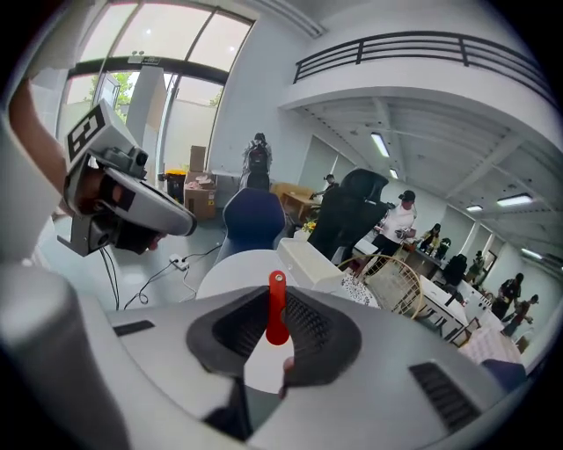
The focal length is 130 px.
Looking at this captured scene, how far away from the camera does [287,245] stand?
1.673ft

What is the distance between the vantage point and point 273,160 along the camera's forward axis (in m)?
2.915

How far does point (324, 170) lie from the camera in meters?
3.944

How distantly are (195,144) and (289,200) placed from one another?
98.51 inches

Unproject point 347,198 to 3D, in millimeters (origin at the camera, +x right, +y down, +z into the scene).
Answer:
(375, -140, 694)

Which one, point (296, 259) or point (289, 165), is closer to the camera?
point (296, 259)

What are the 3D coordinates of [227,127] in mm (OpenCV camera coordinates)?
(-1002, -1814, 2077)

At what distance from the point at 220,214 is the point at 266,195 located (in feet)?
5.505

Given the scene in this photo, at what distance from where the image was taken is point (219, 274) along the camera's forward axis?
0.375 m

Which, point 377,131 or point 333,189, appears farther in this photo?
point 377,131

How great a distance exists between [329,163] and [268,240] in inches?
154.41

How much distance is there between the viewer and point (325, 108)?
7.419ft

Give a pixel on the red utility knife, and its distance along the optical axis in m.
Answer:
[275,308], 0.101 m

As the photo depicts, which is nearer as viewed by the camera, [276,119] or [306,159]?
[276,119]

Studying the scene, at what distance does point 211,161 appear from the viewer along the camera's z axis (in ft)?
7.323

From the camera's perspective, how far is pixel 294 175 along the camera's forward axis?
342.7 centimetres

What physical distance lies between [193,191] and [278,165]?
205.4cm

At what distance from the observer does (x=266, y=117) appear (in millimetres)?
2335
